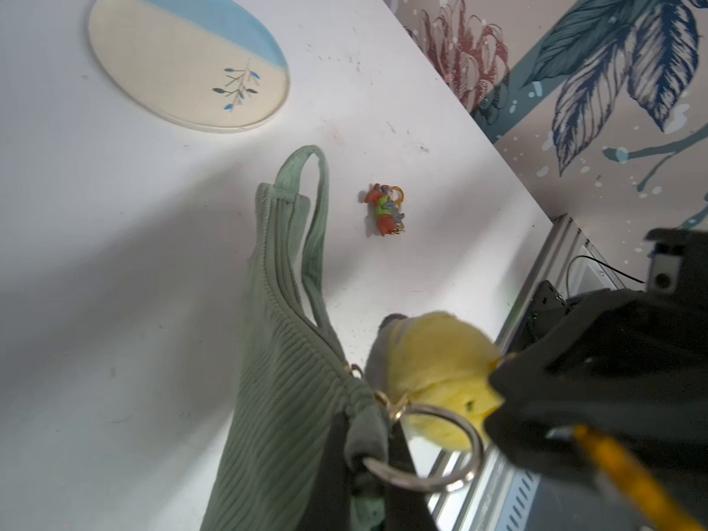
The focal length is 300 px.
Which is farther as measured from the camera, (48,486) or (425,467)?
(425,467)

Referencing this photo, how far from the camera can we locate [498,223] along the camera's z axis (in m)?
0.528

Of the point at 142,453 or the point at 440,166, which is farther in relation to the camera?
the point at 440,166

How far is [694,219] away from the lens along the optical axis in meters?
0.509

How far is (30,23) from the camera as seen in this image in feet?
1.003

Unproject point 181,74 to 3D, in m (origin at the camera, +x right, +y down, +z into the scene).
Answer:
(-0.197, -0.206, 0.349)

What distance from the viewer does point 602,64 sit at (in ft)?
1.582

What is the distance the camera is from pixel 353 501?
72mm

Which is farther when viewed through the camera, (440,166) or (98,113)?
(440,166)

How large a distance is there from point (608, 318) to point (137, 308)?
0.326 metres

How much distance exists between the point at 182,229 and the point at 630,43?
697 millimetres

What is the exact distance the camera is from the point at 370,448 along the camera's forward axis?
0.075m

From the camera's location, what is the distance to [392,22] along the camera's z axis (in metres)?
0.585

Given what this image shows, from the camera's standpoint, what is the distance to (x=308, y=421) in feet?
0.377

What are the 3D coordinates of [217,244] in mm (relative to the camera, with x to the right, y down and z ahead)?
(-139, -20, 314)

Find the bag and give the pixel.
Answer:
(280, 368)

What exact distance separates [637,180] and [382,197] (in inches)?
20.32

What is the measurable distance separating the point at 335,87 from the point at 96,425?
464 millimetres
